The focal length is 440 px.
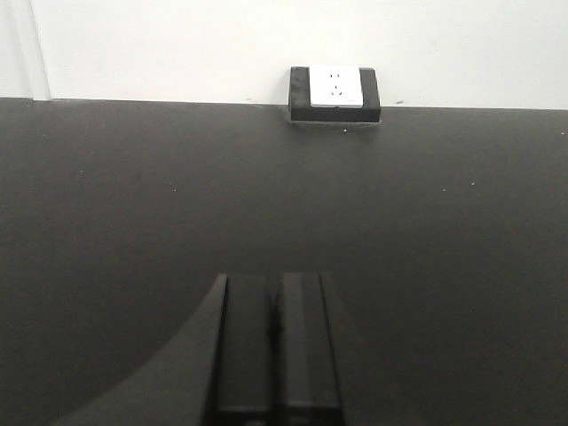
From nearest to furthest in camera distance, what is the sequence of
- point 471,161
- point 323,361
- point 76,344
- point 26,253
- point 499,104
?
point 323,361
point 76,344
point 26,253
point 471,161
point 499,104

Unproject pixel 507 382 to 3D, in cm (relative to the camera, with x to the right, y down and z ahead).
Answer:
(15.1, 12.3, 28.6)

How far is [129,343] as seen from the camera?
30.5 centimetres

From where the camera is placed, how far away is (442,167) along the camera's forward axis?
571mm

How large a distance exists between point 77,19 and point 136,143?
270 mm

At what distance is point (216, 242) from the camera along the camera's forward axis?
413 millimetres

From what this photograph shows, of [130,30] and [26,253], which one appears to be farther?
[130,30]

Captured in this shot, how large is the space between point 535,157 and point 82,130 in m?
0.645

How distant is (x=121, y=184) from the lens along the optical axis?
1.666 feet

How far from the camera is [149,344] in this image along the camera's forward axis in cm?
30.5

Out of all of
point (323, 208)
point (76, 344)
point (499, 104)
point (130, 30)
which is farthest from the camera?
point (499, 104)

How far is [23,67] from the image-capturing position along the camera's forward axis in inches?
29.72

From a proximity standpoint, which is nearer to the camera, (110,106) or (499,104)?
(110,106)

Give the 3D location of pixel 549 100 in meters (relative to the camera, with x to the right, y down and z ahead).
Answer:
(0.497, -0.168, 0.794)

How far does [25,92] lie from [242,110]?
0.385m

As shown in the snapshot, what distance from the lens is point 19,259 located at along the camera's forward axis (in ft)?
1.253

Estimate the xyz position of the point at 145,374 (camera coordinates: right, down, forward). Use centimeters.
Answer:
(-2.3, 3.2, 7.8)

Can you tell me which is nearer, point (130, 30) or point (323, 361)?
point (323, 361)

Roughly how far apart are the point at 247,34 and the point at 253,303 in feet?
2.284

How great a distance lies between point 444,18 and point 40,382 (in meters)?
0.742

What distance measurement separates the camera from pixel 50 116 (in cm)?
69.3

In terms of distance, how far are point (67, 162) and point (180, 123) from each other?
189mm

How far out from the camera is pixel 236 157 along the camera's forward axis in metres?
0.584
